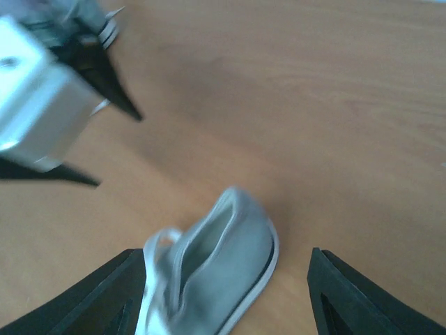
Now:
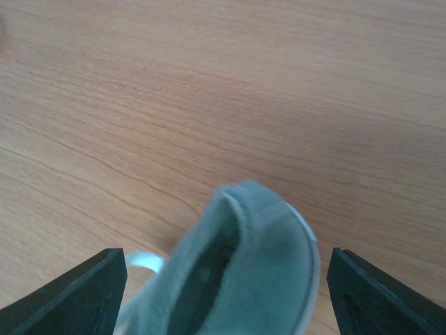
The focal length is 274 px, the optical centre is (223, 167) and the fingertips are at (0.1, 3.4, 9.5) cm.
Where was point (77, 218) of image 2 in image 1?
[138, 203]
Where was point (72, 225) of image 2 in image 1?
[134, 206]
